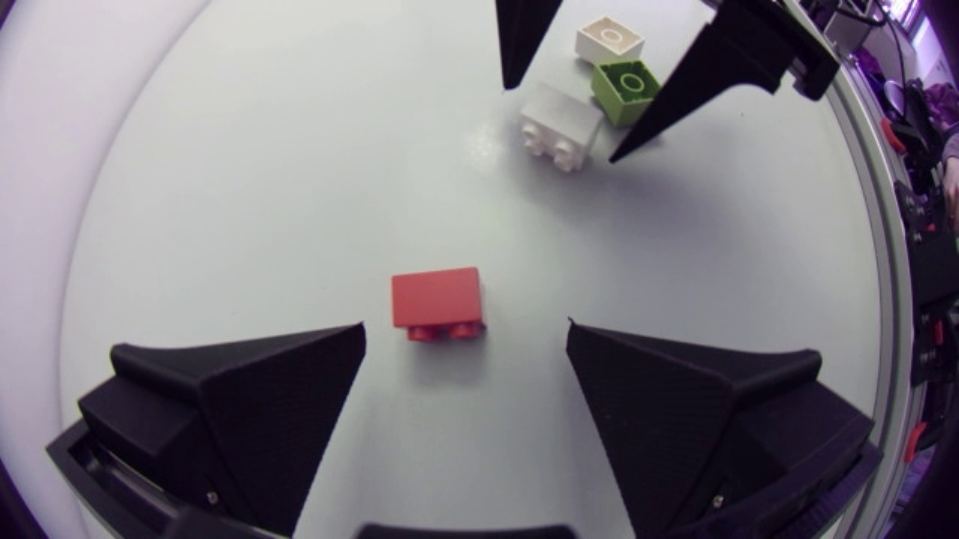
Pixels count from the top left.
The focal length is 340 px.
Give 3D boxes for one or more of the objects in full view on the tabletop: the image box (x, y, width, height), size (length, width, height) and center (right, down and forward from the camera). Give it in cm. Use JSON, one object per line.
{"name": "white toy brick", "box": [520, 84, 84, 88], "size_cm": [3.2, 2.7, 3.3], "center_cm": [3.6, -5.8, 14.5]}

